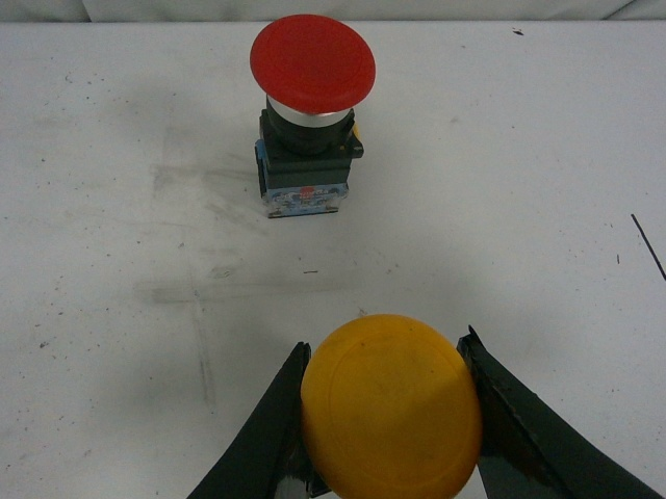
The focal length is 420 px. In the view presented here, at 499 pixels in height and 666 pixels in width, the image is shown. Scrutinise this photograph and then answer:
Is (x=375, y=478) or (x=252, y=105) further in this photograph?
(x=252, y=105)

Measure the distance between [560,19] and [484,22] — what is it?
56mm

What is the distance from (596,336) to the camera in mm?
186

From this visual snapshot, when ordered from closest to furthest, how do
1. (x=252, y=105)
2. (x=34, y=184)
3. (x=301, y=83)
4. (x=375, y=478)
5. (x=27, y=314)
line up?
(x=375, y=478)
(x=301, y=83)
(x=27, y=314)
(x=34, y=184)
(x=252, y=105)

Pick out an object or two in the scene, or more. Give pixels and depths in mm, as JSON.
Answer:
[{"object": "yellow button", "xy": [391, 405], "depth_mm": 79}, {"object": "red button", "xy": [309, 105], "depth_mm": 122}, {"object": "white table", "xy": [126, 260], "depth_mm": 169}]

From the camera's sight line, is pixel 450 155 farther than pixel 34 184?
Yes

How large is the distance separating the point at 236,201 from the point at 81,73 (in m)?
0.104

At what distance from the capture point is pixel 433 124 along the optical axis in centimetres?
22.1

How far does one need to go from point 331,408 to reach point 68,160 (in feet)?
0.566

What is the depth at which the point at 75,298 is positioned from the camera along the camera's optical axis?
160mm

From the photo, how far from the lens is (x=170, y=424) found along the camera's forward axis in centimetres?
14.7

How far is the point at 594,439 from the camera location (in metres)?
0.167

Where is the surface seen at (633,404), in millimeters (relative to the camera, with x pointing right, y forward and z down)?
(128, 176, 64)

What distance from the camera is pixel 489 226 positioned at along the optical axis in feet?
0.658

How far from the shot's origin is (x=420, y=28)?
24.8 centimetres

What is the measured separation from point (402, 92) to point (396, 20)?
0.183ft

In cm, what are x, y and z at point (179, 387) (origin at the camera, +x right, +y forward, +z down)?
(-5.7, 15.3, 4.9)

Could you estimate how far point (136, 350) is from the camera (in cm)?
15.6
